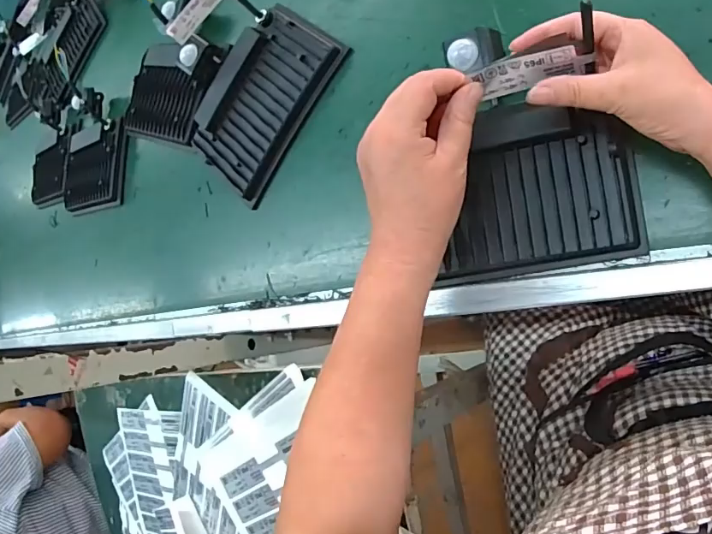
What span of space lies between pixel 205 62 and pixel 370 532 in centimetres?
49.8

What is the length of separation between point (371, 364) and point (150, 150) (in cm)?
52.9

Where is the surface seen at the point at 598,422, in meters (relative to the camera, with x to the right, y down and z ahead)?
(0.194, 0.131, 0.386)

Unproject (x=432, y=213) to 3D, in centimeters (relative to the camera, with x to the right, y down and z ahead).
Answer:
(4.5, -3.2, 30.7)

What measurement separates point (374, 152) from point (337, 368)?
0.13 metres

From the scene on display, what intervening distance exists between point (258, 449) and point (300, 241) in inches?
7.86

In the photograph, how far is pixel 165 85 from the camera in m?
0.62

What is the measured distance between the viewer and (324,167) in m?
0.49

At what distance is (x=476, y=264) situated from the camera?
38.0 centimetres

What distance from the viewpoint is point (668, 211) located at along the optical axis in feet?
1.04

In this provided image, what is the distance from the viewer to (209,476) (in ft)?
1.75

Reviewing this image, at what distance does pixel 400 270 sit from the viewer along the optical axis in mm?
311

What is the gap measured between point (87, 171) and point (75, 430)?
1.700 ft

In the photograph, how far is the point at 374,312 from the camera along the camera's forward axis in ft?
1.04

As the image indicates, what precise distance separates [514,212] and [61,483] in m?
1.06

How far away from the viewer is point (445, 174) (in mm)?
303

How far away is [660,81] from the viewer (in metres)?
0.24

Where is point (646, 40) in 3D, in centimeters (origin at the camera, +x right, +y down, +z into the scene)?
(15.8, -13.6, 25.0)
